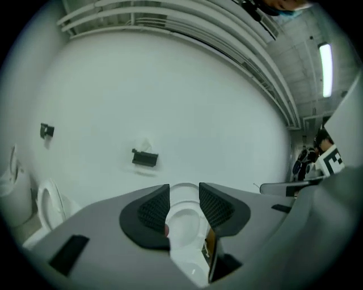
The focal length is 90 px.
**Depth reading at point (202, 100) (cm)? Number only.**
69.7

**Estimate how far from the lens point (173, 161) is. Answer in cm. Number only.**
63.0

**Quick one: point (128, 76) nearer the lens than point (253, 165)?**
yes

**Compute the depth of point (201, 132) in camera coordinates. Answer in cm. Number only.**
69.1

**Camera distance of point (231, 110) (cm)? Number only.**
79.1

**Quick check: how far is point (128, 76) from point (210, 118) (cm)? Number only.**
78.3

**From the camera, how far is point (210, 118) (cm)? Number only.**
71.5

